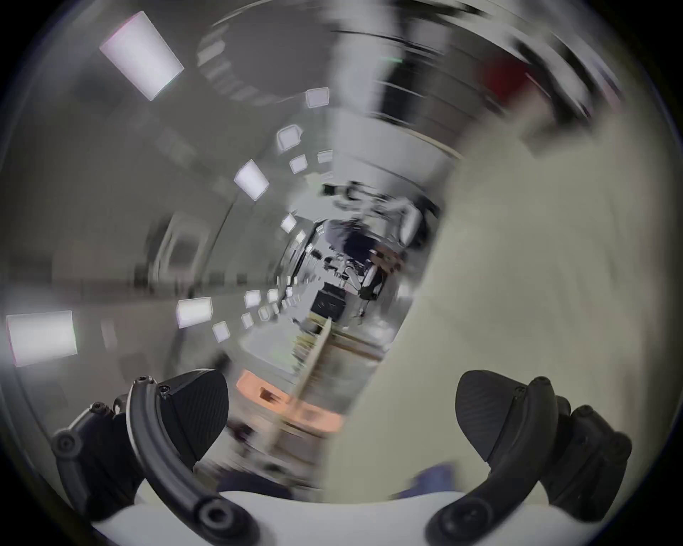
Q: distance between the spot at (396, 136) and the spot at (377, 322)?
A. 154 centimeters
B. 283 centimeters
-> B
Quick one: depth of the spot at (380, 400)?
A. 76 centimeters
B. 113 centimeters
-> A
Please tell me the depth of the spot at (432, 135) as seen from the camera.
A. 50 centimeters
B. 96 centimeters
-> B
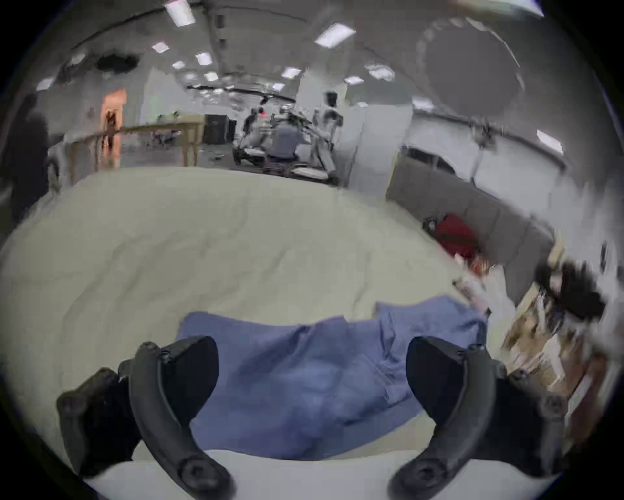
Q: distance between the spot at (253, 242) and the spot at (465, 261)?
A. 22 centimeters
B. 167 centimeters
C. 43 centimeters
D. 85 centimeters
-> D
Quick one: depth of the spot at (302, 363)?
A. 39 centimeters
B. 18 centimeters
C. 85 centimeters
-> B
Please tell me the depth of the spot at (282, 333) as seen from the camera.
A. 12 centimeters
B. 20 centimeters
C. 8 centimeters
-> B
